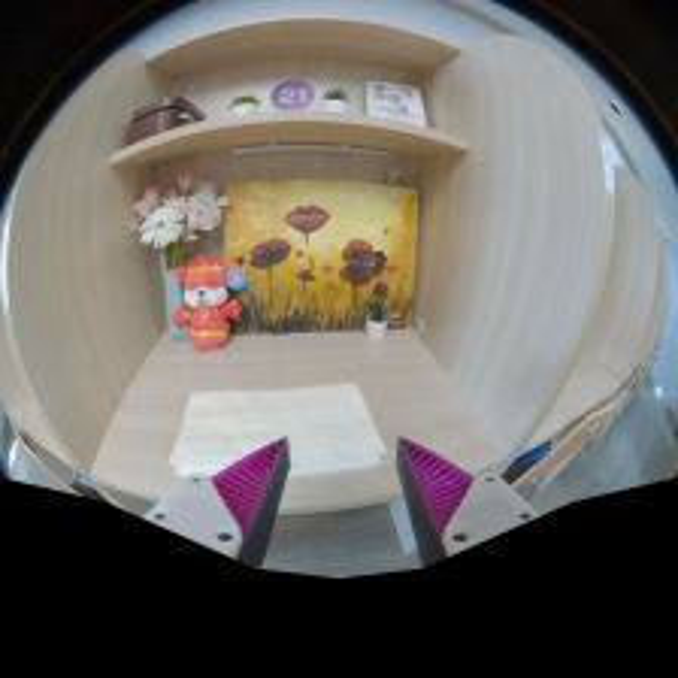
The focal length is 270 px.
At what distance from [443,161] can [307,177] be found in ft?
1.117

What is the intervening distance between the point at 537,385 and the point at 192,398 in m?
0.607

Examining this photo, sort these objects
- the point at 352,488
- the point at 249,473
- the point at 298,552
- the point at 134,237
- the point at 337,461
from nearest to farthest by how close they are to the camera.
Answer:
the point at 249,473
the point at 352,488
the point at 337,461
the point at 134,237
the point at 298,552

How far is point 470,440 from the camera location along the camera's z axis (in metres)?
0.405

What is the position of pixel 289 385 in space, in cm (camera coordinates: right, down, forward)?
(-10.1, 9.5, 51.7)

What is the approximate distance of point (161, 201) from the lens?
45.3cm

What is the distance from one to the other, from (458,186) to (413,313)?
0.378 m

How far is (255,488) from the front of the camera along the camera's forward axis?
0.316ft

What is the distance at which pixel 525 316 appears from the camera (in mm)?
332

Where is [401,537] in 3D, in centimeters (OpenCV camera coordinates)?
(24.5, 79.5, 80.9)

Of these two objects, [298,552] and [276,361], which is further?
[298,552]

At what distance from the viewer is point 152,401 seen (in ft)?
1.421

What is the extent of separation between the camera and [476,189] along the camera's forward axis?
391 mm

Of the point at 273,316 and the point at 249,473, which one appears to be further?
the point at 273,316

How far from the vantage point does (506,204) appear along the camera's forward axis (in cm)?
32.5

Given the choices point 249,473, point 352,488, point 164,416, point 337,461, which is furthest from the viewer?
point 164,416

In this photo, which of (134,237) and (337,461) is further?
(134,237)

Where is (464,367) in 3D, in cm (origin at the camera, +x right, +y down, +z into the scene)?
(25.8, 6.1, 50.3)

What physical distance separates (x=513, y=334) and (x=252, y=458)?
41.2 cm

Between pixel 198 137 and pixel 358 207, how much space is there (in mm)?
418

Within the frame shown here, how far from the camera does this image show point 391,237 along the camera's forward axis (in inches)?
25.17

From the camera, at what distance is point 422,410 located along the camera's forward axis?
18.65 inches

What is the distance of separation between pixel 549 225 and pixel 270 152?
24.95 inches
